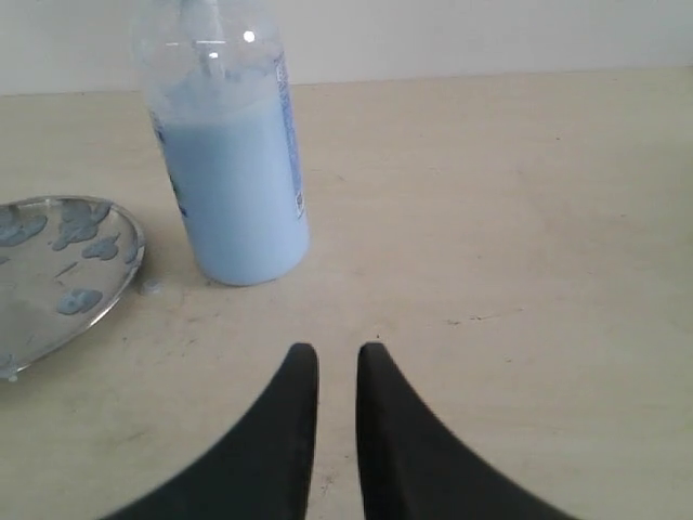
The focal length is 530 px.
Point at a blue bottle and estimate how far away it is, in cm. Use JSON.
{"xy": [234, 164], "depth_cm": 32.1}
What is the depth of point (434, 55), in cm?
63.6
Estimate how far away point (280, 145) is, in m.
0.335
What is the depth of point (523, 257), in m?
0.386
